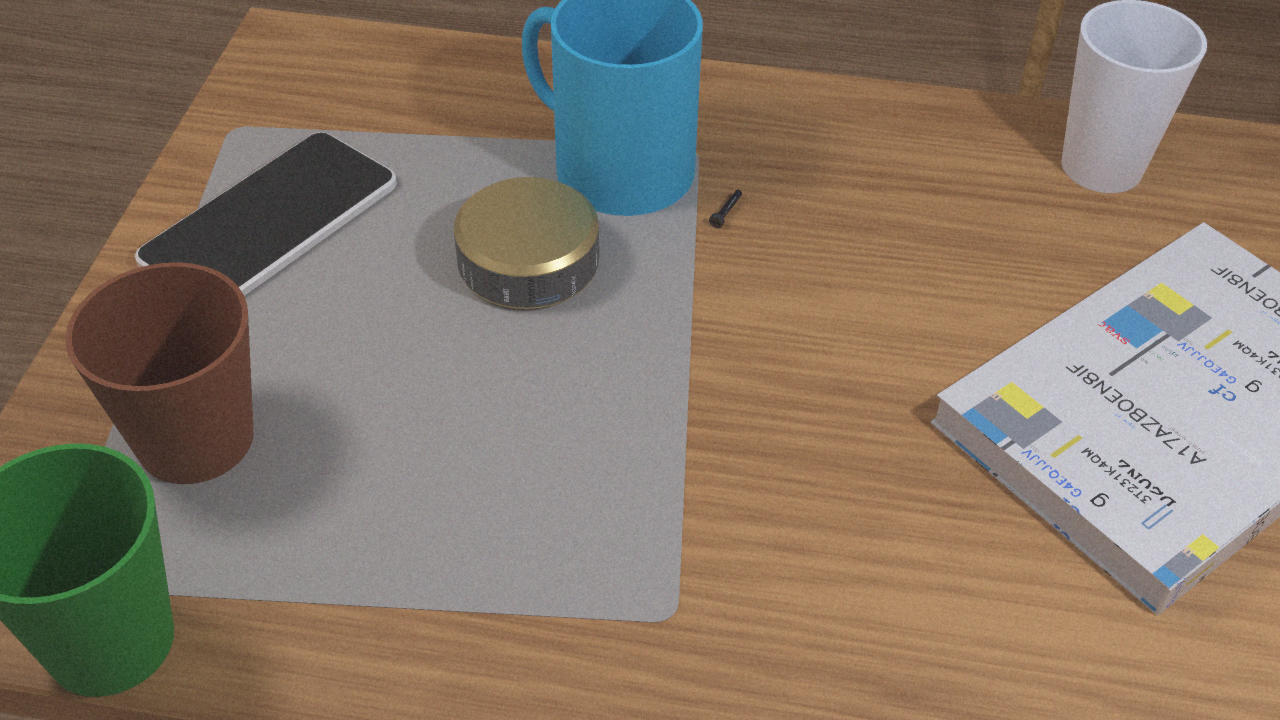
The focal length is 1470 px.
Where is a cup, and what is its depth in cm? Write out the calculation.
Pixel: (70, 546)
Endpoints: (60, 445), (98, 696)
Size in pixels = √((98 - 60)² + (696 - 445)²) = 254 px
Actual size ≈ 11.9 cm
Distance = focal length · actual size / size in pixels = 1470 · 11.9 / 254 = 68.9 cm
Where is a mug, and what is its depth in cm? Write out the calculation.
Pixel: (618, 107)
Endpoints: (550, 108), (697, 108)
Size in pixels = 697 - 550 = 147 px
Actual size ≈ 8.9 cm
Distance = focal length · actual size / size in pixels = 1470 · 8.9 / 147 = 89.0 cm
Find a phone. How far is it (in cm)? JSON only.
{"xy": [275, 212], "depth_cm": 90.1}
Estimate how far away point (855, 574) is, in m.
0.738
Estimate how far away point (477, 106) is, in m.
0.989
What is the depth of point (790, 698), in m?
0.690
